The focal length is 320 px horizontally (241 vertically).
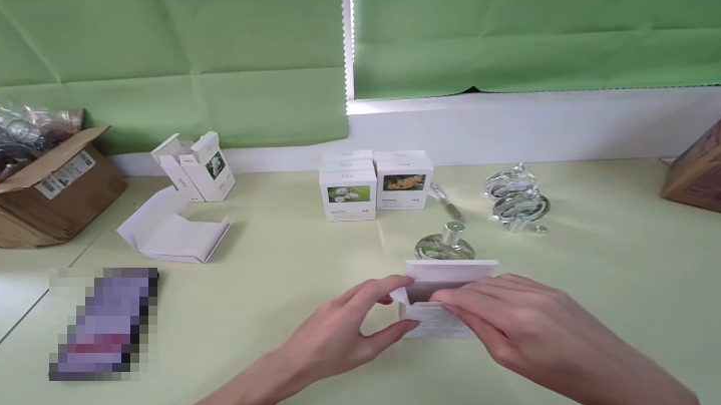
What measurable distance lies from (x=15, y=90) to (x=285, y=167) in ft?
1.53

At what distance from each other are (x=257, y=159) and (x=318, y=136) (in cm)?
17.7

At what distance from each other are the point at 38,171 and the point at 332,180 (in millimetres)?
391

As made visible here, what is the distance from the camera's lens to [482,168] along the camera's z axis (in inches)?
23.51

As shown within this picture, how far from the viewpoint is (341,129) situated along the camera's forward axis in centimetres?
54.8

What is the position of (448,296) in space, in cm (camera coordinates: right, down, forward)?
(6.6, 9.4, 24.0)

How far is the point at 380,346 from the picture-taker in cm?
26.8

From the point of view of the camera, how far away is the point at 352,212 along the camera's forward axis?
48.8 centimetres

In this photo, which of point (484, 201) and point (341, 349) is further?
point (484, 201)

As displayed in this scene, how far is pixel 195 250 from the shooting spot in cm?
43.8

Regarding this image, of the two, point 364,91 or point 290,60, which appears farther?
point 364,91

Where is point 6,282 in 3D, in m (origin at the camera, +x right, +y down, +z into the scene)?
(-0.536, 0.159, 0.425)

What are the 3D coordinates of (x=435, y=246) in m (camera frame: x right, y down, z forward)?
(0.095, 0.075, 0.416)

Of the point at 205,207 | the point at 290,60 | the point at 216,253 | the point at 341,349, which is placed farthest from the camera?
the point at 205,207

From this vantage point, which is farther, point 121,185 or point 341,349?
point 121,185

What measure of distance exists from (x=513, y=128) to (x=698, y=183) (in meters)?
0.27

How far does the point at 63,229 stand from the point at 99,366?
30.3 cm

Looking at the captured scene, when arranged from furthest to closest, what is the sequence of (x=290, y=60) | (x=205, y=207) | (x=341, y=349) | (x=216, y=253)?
(x=205, y=207), (x=290, y=60), (x=216, y=253), (x=341, y=349)

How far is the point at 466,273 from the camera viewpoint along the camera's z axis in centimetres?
28.3

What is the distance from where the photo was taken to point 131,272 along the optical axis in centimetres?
38.5

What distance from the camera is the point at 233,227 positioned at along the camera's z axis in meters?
0.49

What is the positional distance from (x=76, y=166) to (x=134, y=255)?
22.9 centimetres

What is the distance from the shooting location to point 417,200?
1.697 feet
